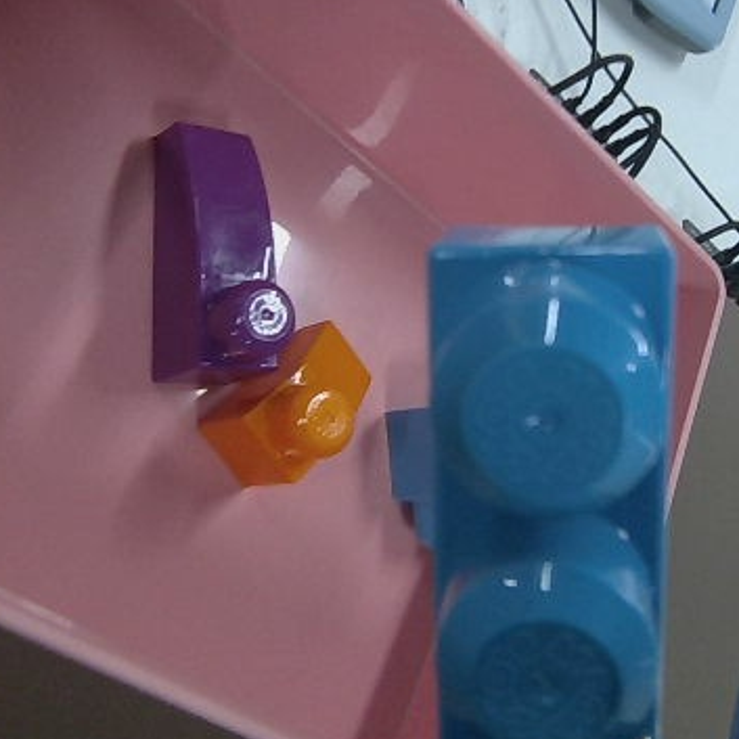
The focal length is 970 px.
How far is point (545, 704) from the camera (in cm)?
11.6
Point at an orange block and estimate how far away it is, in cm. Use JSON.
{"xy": [287, 419], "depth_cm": 33.2}
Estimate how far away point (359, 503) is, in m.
0.404
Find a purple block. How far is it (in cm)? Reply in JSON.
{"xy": [220, 306], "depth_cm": 32.7}
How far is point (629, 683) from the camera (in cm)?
11.5
